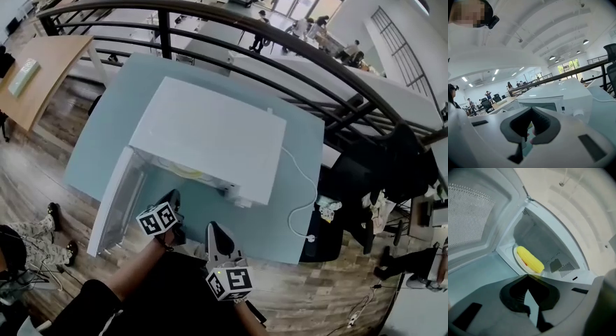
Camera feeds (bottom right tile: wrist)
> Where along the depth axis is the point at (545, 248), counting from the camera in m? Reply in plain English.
Roughly 0.406m.
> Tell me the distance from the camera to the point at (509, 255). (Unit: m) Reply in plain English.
Somewhere near 0.204m.
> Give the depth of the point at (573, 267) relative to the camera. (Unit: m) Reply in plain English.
It's roughly 0.171m from the lens.
